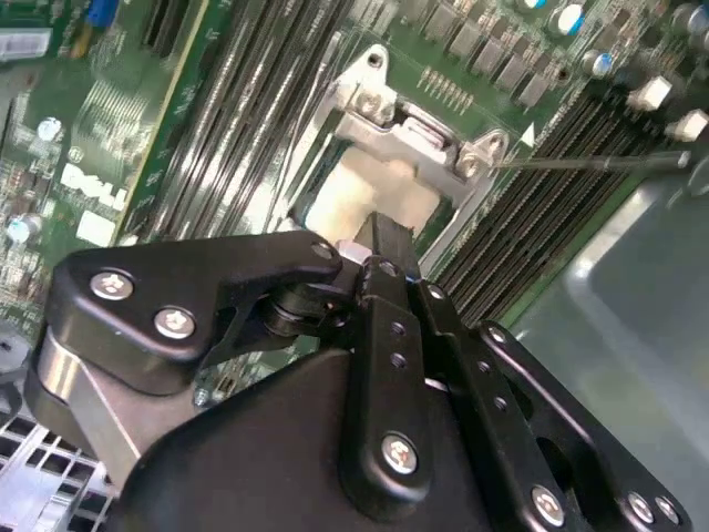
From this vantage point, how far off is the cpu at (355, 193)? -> I'd estimate 6.8 inches.
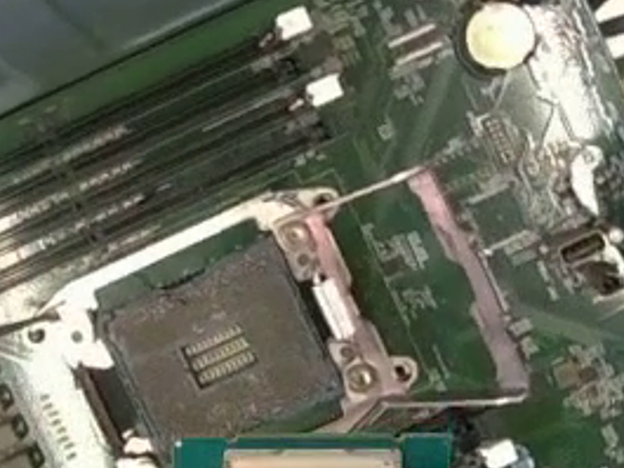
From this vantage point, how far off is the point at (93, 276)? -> I'd estimate 10.8 inches.
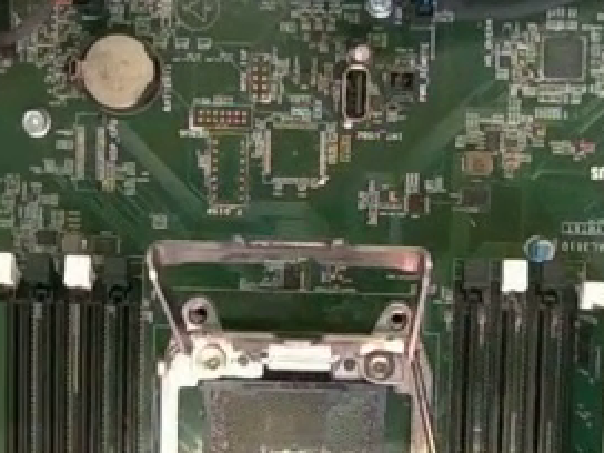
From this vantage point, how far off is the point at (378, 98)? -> I'd estimate 9.7 inches.
